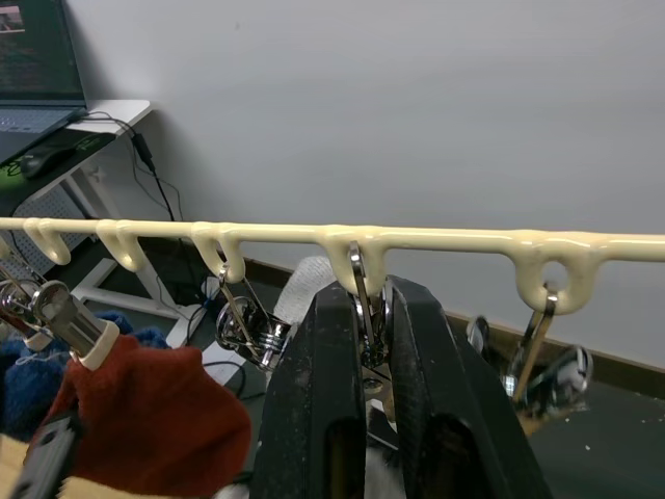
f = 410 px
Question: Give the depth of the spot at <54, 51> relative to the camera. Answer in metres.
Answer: approximately 0.929 metres

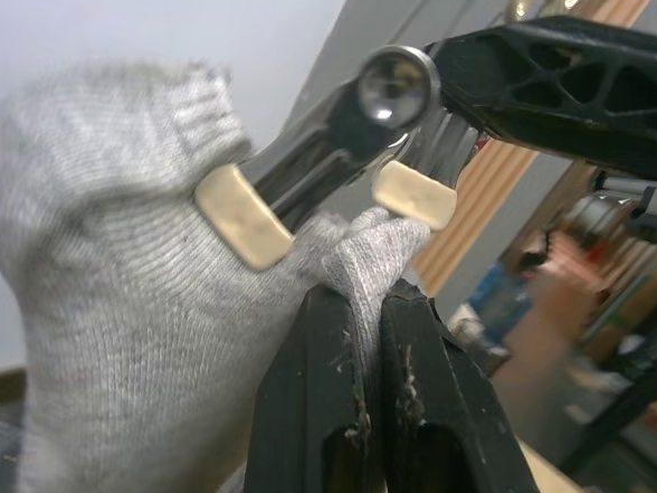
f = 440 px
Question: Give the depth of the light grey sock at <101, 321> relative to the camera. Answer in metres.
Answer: approximately 0.082 metres

